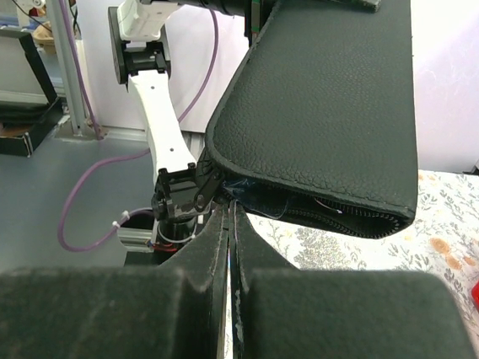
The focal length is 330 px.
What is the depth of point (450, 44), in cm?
68.7
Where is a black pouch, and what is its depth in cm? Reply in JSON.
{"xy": [310, 141], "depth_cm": 13.8}
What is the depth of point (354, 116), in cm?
14.6
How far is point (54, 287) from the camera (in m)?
0.033
